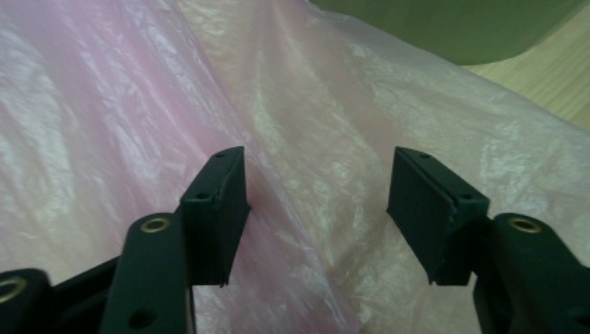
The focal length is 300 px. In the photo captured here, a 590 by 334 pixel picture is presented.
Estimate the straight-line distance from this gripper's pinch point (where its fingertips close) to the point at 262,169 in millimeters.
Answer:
25

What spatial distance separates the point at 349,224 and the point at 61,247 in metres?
0.106

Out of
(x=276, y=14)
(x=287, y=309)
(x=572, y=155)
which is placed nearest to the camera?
(x=287, y=309)

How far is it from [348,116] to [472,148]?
54 mm

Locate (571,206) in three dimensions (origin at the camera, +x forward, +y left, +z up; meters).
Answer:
(0.117, -0.107, -0.015)

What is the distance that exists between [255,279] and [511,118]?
12.8 cm

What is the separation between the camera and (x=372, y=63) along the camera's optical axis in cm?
14.3

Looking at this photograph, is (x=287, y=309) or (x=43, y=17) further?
(x=43, y=17)

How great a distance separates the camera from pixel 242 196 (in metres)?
0.094

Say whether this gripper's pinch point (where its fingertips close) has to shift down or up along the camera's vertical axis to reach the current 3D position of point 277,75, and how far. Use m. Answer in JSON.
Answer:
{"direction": "up", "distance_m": 0.049}

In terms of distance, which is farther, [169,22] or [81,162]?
[169,22]

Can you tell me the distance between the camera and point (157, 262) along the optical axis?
5.7 cm

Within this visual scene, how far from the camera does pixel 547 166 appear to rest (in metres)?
0.123

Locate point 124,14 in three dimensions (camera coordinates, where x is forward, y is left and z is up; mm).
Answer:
(151, 86, 77)

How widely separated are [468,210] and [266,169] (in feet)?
0.243

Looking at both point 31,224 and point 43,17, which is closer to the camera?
point 31,224

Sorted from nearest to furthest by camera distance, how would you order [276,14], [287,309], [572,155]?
[287,309], [572,155], [276,14]

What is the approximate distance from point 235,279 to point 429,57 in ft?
0.432

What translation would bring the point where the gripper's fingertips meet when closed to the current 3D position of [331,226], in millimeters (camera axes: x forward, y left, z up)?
(1, -4, -15)

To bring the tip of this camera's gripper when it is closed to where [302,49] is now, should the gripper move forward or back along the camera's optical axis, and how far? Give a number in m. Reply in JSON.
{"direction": "forward", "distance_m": 0.031}

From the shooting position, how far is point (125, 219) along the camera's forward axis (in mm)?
113

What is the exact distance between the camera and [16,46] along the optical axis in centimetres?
14.0

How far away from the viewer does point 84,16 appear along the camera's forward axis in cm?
15.0

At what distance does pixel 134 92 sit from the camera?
133 mm

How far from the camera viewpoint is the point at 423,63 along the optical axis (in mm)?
143

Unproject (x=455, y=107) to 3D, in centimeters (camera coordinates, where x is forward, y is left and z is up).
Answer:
(13.5, -7.2, 2.7)
